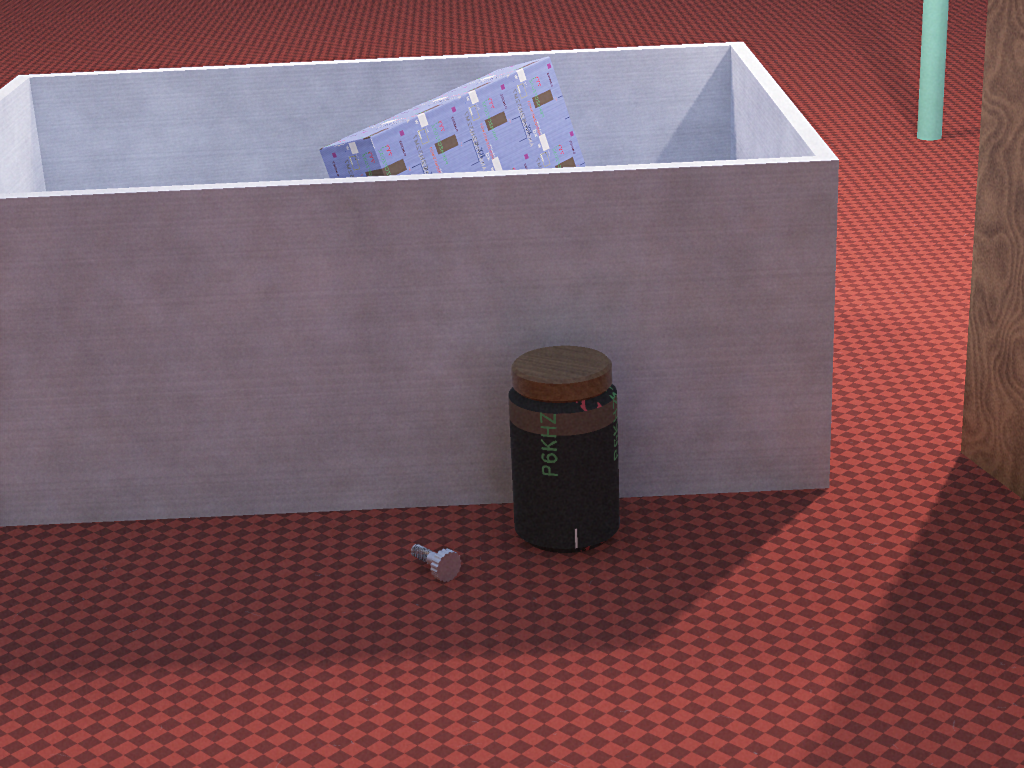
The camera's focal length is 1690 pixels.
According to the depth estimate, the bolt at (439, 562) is 100.0 cm from the camera.
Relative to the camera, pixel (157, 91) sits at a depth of 139.3 cm.
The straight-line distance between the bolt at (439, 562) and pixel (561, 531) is 7.9 cm.
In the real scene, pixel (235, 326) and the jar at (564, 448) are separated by 22.4 cm, point to point.
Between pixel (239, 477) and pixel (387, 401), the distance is 11.1 cm.
